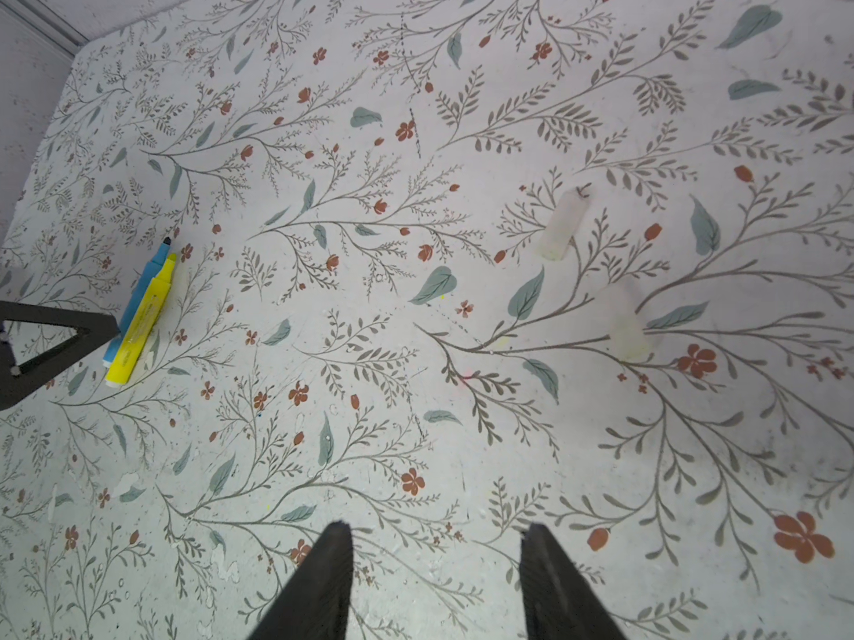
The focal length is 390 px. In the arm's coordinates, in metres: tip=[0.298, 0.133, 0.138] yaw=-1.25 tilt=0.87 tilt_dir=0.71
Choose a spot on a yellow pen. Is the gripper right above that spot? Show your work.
Yellow pen: at (156, 293)
Going straight down, the gripper lands at: (529, 499)
Error right in the picture ≈ -0.323 m
Error up in the picture ≈ 0.154 m
Picture right, in the arm's axes = (cos(yaw), sin(yaw)) = (cos(-1.25), sin(-1.25)) = (0.315, -0.949)
Picture up, in the arm's axes = (-sin(yaw), cos(yaw)) = (0.949, 0.315)
Move = error right × picture right + error up × picture up = -0.323 × (0.315, -0.949) + 0.154 × (0.949, 0.315) = (0.044, 0.355) m
Goal = tip + move = (0.298, 0.133) + (0.044, 0.355) = (0.342, 0.488) m
Length of the move = √(0.044² + 0.355²) = 0.358 m
Lined up (within 0.02 m)? 0.358 ≥ 0.02, so no
